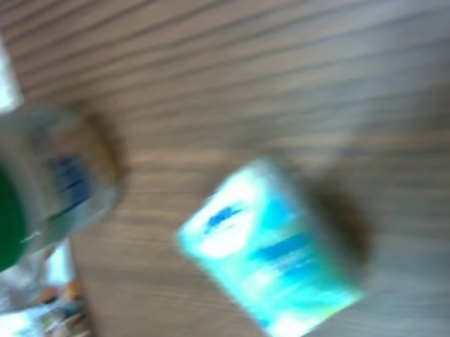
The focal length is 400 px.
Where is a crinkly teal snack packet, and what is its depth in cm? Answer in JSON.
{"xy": [259, 237], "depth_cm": 16.0}
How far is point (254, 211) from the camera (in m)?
0.159
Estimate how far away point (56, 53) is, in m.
0.199
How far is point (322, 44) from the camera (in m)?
0.155
